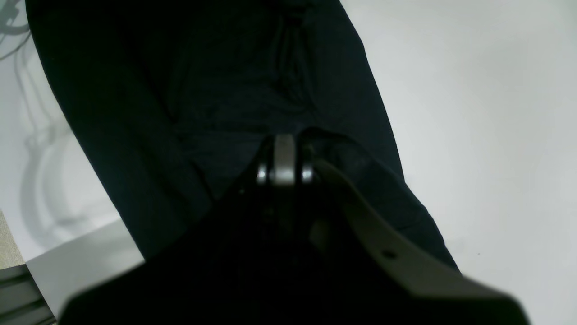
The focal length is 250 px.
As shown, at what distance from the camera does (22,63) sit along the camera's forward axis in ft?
0.807

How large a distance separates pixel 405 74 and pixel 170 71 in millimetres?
218

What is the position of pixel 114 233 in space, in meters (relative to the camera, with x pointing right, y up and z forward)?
(-0.175, -0.071, 0.246)

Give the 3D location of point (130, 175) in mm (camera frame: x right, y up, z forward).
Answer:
(-142, -12, 220)

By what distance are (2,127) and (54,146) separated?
2.26 inches

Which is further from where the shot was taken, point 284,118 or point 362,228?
point 284,118

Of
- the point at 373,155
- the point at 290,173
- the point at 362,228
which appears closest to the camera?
the point at 362,228

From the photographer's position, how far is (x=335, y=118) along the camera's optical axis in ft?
0.709

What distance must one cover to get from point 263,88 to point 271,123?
3.2cm

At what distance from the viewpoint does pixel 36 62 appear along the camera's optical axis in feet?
0.794

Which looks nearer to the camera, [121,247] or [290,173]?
[290,173]

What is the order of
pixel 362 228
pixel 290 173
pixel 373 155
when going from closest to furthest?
1. pixel 362 228
2. pixel 290 173
3. pixel 373 155

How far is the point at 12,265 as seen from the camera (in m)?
0.244

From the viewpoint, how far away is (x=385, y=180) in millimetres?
214

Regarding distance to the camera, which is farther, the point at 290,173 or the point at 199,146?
the point at 199,146

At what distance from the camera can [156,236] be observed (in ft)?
0.717

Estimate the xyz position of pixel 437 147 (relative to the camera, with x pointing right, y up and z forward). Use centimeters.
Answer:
(13.8, 1.4, 23.1)

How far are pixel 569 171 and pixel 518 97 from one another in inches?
3.28

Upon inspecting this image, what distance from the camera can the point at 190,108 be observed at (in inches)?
8.83

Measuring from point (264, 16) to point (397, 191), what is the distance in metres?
0.197

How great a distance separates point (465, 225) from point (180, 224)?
0.851 feet

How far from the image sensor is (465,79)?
9.16 inches

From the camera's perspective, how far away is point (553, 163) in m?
0.228
